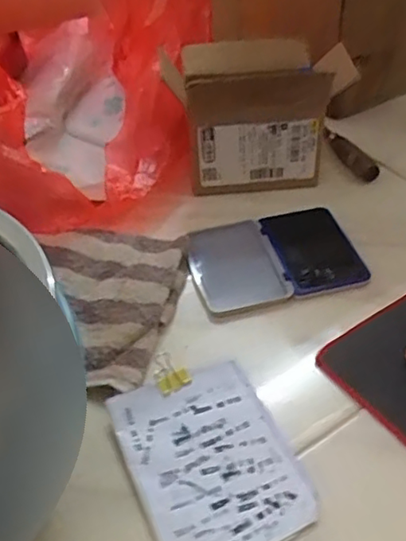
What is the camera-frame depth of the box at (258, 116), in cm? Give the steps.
Edges: (161, 76), (359, 76)
True size across the line of sight ≈ 22.1 cm
Size in pixels = 359 - 161 = 198 px
Focal length ≈ 600 px
Depth = focal length * true size / size in pixels = 600 * 22.1 / 198 = 67.0 cm
